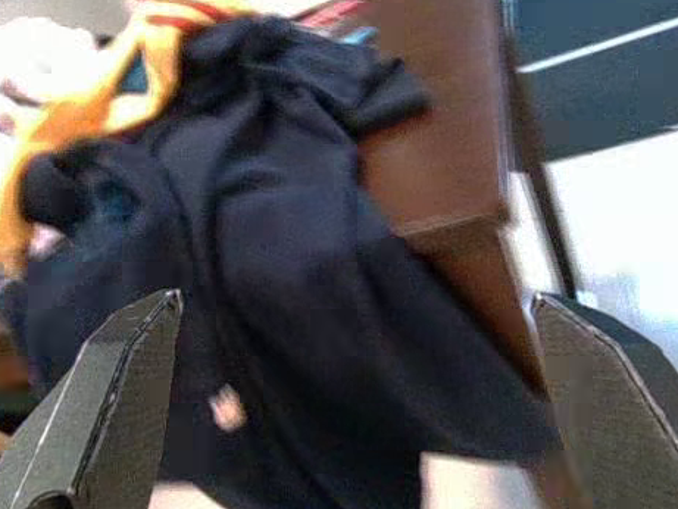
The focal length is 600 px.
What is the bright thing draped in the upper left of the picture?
It is a piece of yellow-orange cloth.
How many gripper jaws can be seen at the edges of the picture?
Two gripper jaws can be seen.
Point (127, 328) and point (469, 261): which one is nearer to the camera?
Looking at point (127, 328) and point (469, 261), the camera sits closer to point (127, 328).
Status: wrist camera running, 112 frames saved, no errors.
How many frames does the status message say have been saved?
It says 112 frames have been saved.
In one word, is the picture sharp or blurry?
Blurry
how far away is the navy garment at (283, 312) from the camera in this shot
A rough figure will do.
The navy garment at (283, 312) lies at roughly 299 mm from the camera.
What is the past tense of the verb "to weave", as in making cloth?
Wove
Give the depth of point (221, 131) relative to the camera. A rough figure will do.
Point (221, 131) appears at a camera distance of 367 mm.
